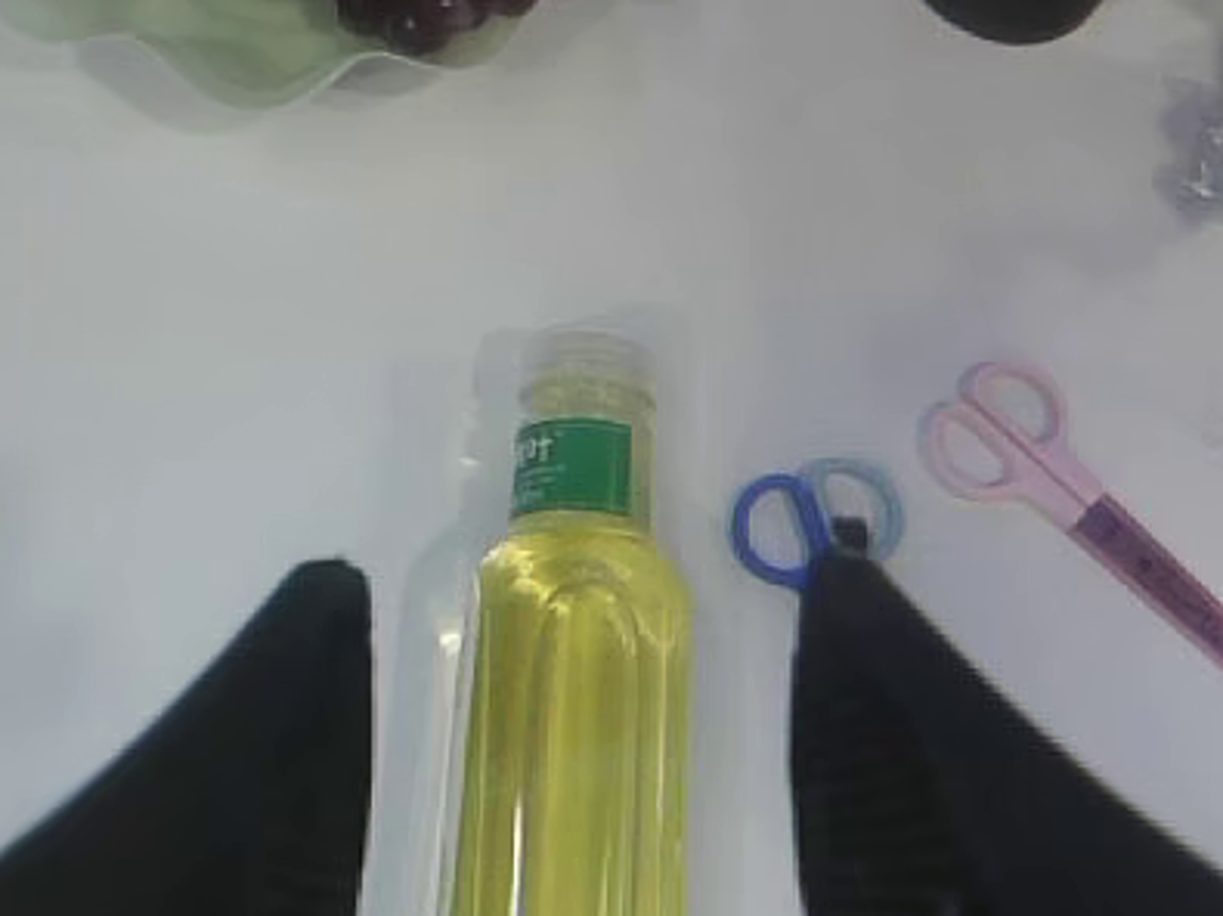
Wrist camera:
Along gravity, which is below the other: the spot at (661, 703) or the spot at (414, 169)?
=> spot at (414, 169)
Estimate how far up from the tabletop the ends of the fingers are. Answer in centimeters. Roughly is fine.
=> 33
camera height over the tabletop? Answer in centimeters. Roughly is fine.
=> 45
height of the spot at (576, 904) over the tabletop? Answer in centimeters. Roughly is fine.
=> 3
